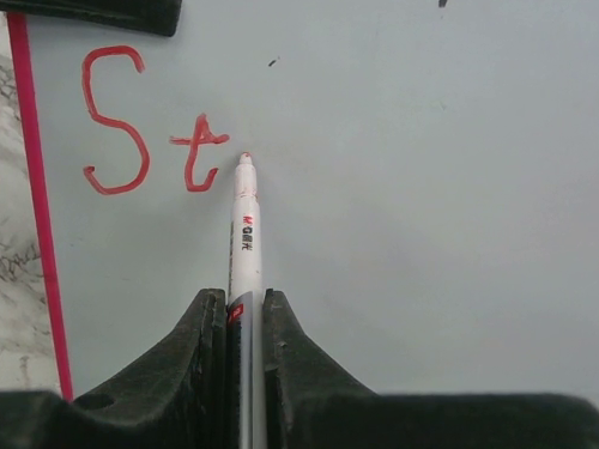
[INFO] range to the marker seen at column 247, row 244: 14.4 cm
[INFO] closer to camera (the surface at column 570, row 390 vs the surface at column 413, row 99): the surface at column 413, row 99
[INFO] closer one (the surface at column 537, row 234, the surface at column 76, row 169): the surface at column 76, row 169
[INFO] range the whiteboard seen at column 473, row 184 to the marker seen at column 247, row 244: 12.3 cm
